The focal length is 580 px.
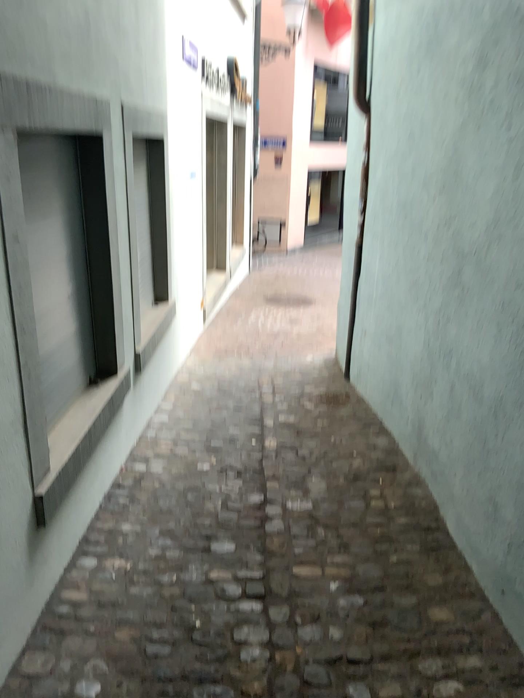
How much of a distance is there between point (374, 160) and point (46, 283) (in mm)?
2555

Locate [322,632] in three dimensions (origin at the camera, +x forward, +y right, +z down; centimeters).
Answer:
(205, 22, 103)

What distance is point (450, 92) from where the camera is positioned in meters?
2.68

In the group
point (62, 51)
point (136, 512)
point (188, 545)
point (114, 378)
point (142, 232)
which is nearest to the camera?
point (62, 51)

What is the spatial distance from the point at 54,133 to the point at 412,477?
2.45 metres

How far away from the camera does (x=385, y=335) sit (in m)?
3.83

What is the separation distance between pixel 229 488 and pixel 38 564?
1.14 metres

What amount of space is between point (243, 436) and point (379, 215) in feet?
5.59

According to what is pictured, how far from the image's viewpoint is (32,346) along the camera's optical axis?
1.86 meters

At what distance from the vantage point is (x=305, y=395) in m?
4.23

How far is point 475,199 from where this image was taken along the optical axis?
2.45m

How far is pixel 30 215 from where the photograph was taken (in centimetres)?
185

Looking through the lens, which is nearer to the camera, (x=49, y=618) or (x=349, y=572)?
(x=49, y=618)

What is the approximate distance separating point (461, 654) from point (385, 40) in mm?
3314

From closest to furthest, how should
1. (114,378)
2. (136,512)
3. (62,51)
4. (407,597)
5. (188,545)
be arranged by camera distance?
1. (62,51)
2. (407,597)
3. (188,545)
4. (136,512)
5. (114,378)

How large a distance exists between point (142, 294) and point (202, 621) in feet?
6.95

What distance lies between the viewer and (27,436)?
6.07 ft

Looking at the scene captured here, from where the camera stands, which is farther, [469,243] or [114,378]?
[114,378]

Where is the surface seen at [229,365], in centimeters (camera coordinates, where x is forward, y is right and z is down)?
(475, -26, 20)

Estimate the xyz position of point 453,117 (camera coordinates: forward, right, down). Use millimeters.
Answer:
(2654, 881, -1028)

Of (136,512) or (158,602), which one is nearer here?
(158,602)

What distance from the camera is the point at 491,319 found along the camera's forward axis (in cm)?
230

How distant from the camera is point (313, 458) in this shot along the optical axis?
3369 millimetres
